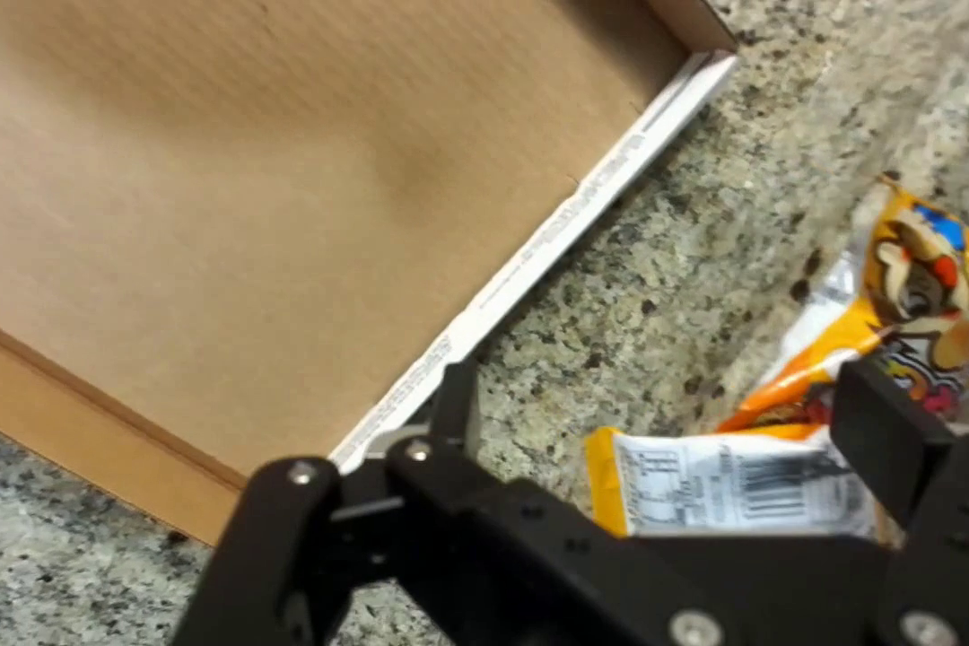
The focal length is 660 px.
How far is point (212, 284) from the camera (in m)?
0.306
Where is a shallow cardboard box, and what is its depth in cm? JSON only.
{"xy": [265, 173], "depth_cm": 29.5}
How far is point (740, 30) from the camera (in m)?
0.314
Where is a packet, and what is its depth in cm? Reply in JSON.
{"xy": [926, 301], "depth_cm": 21.7}
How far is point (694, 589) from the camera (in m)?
0.075
